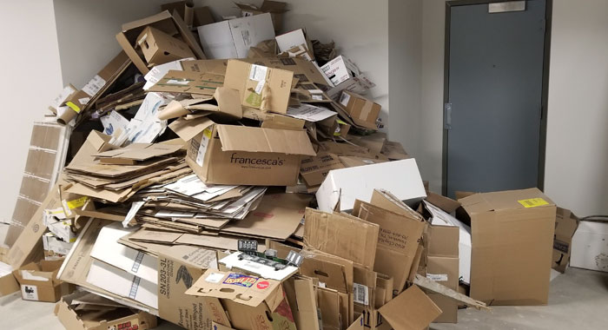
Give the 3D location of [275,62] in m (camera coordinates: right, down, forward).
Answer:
(-0.20, -0.73, 3.72)

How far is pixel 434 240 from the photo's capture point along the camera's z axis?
276 cm

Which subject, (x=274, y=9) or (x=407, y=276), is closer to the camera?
(x=407, y=276)

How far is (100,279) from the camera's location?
9.14ft

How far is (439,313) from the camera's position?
7.52ft

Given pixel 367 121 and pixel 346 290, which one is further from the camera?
pixel 367 121

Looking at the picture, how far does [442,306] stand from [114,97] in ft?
9.08

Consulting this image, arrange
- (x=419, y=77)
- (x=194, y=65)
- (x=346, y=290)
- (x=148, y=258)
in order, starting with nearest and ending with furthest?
(x=346, y=290) < (x=148, y=258) < (x=194, y=65) < (x=419, y=77)

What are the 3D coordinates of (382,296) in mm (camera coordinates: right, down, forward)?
(340, 570, 2246)

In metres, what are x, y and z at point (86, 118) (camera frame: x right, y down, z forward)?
(-1.65, -0.35, 3.94)

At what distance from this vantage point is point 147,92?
11.7ft

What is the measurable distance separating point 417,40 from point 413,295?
2590 mm

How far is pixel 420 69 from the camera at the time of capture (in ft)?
14.5

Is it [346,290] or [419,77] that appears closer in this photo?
[346,290]

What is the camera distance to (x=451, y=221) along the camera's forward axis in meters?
2.96

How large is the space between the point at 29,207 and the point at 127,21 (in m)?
1.72

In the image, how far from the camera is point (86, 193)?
2.85 m

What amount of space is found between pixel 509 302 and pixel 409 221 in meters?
1.13

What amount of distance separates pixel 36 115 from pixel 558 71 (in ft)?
13.1

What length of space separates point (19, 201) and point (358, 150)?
2604 mm

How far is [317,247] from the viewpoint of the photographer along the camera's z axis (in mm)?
2328

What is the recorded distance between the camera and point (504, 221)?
286cm

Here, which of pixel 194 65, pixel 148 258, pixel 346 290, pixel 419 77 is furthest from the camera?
pixel 419 77
